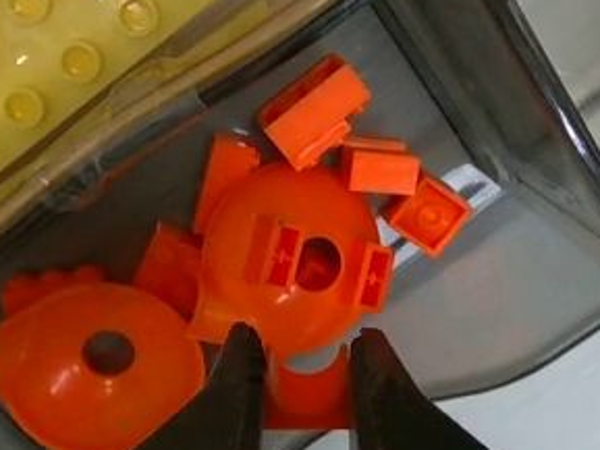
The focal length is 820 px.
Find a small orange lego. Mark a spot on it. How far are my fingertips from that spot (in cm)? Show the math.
Where the fingertips would meet: at (310, 347), depth ≈ 14.9 cm
Small orange lego: at (428, 218), depth ≈ 20.0 cm
Forward = object depth - fingertip depth = 20.0 - 14.9 = 5.1 cm
Right of the fingertips ≈ 2.8 cm
Down from the fingertips ≈ -2.3 cm
Total distance = √(forward² + right² + down²) = √(5.1² + 2.8² + (-2.3)²) = 6.3 cm
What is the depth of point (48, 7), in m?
0.17
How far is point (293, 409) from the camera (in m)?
0.12
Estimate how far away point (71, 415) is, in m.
0.19
